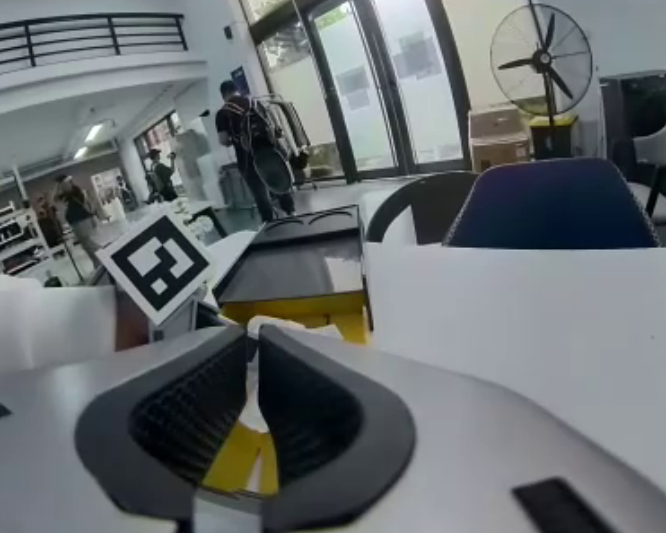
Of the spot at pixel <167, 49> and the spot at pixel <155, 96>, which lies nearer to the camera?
The spot at pixel <167, 49>.
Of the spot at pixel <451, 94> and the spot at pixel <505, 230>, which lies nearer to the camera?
The spot at pixel <505, 230>.
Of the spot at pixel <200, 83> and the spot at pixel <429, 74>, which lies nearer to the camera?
The spot at pixel <429, 74>.
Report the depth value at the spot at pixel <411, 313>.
36 cm.
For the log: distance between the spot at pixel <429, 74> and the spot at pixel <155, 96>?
458 cm.
